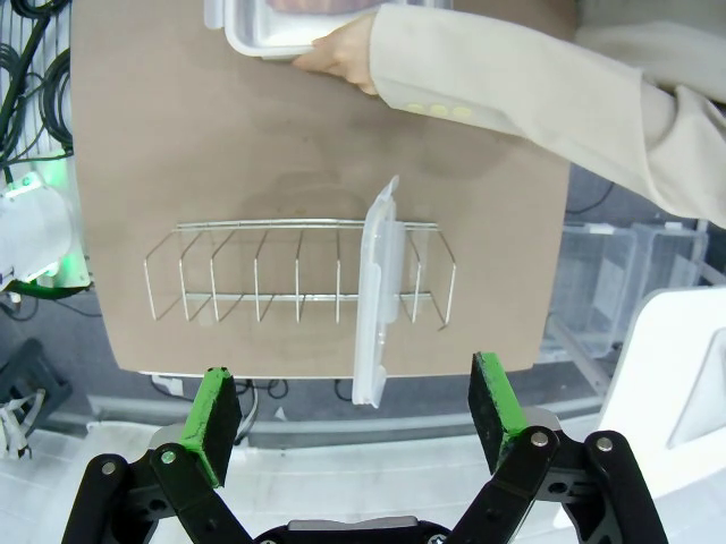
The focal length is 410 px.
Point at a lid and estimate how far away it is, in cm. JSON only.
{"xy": [383, 232], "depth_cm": 31.6}
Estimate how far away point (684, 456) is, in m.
0.690
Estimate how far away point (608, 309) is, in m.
1.450
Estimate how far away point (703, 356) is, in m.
0.574
